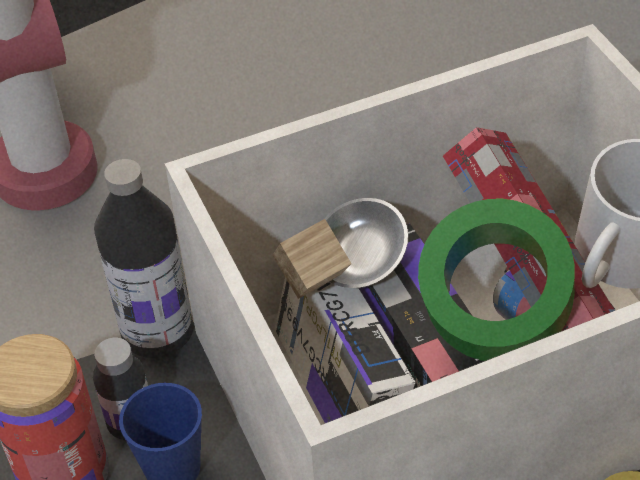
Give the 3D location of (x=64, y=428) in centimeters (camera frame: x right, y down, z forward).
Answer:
(-19.9, 14.7, 101.3)

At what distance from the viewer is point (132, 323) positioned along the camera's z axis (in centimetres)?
116.5

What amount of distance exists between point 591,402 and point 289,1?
0.74 m

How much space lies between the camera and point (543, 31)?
1494 mm

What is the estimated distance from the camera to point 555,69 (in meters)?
1.15

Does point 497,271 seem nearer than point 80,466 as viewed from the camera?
No

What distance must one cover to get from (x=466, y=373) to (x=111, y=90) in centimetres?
70.3

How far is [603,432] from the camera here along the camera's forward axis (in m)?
1.02

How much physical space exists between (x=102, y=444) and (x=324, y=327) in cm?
21.0

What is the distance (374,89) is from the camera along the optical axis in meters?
1.44

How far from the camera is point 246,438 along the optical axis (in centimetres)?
113.3

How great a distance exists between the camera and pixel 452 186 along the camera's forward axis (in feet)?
3.94

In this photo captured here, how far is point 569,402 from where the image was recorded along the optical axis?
966mm

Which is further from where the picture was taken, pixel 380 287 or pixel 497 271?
pixel 497 271

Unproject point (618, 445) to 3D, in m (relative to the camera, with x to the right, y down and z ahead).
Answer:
(0.240, 0.165, 1.047)

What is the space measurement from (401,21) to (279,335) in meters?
0.49

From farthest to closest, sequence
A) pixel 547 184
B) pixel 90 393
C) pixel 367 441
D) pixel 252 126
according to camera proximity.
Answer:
pixel 252 126
pixel 547 184
pixel 90 393
pixel 367 441
